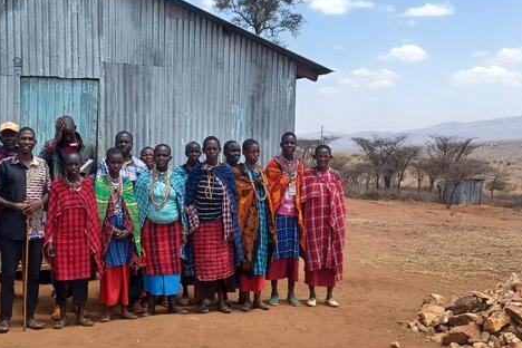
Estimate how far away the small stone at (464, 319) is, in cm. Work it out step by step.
Edges: (446, 322), (483, 319)
Physical size ≈ 33.0 cm
Size in pixels = √((483 − 446)² + (322 − 319)²) = 37 px
Focal length ≈ 570 px
Distance = focal length × physical size ÷ size in pixels = 570 × 33.0 ÷ 37 = 508.4 cm
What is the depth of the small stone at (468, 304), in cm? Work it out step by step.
Edges: (449, 306), (486, 302)
Physical size ≈ 34.5 cm
Size in pixels = √((486 − 449)² + (306 − 302)²) = 37 px
Distance = focal length × physical size ÷ size in pixels = 570 × 34.5 ÷ 37 = 531.5 cm
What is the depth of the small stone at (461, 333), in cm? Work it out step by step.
Edges: (442, 338), (481, 331)
Physical size ≈ 34.1 cm
Size in pixels = √((481 − 442)² + (338 − 331)²) = 40 px
Distance = focal length × physical size ÷ size in pixels = 570 × 34.1 ÷ 40 = 485.9 cm
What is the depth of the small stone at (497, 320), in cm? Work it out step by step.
Edges: (484, 330), (507, 313)
Physical size ≈ 24.8 cm
Size in pixels = √((507 − 484)² + (330 − 313)²) = 29 px
Distance = focal length × physical size ÷ size in pixels = 570 × 24.8 ÷ 29 = 487.4 cm
